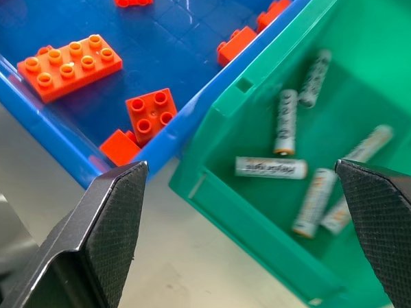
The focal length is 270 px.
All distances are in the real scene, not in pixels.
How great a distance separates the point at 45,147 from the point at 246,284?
15.6 cm

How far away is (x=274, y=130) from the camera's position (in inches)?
8.51

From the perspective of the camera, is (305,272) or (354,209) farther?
(305,272)

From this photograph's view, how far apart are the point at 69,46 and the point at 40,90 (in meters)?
0.045

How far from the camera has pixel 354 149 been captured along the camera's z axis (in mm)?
214

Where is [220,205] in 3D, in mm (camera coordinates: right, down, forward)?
(9, 30, 160)

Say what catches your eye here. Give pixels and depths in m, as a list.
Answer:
- batteries (271, 166): 0.194 m

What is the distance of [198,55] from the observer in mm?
233

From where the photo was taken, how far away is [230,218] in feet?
0.530

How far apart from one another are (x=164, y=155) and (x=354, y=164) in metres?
0.086

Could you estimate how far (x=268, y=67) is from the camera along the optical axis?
137 millimetres

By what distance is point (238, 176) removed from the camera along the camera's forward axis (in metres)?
0.204

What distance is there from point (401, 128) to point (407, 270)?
0.660 feet

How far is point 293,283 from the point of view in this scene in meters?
0.155

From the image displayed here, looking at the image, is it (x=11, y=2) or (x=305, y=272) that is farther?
(x=11, y=2)

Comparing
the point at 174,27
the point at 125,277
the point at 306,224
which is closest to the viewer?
the point at 125,277

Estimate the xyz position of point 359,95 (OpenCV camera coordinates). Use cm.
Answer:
(13.1, -5.0, 22.9)

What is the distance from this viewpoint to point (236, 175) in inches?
7.79
